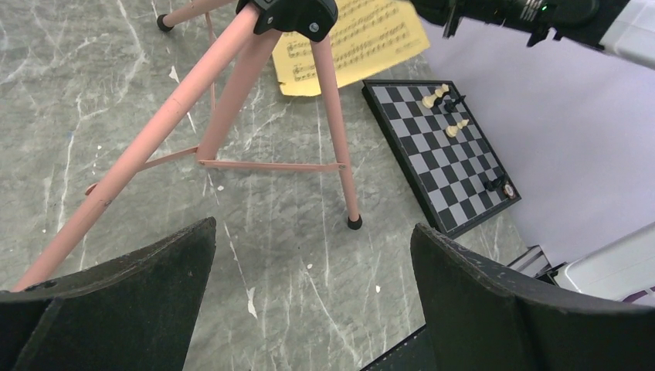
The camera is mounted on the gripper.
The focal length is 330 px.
- Tell me the distance from the camera to the spot at pixel (x=446, y=325).
- 4.1 inches
- Would you say the spot at pixel (x=556, y=168) sits under 60 inches away from the camera? (yes/no)
- Yes
- Check whether the distance from the camera to the spot at pixel (x=234, y=28) exceeds 20 inches. (yes/no)
- No
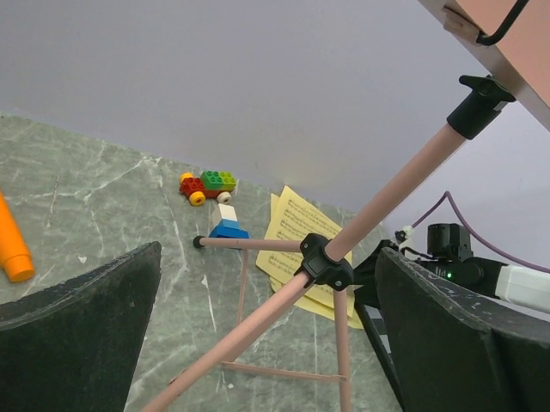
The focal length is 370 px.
- Tell me the distance from the camera to the spot at pixel (x=150, y=263).
- 5.4 inches
- Would you say the spot at pixel (x=51, y=23) sits under 40 inches away from the camera? (yes/no)
- Yes
- Check whether the distance from the camera to the spot at pixel (x=461, y=153) exceeds 90 inches. (yes/no)
- No
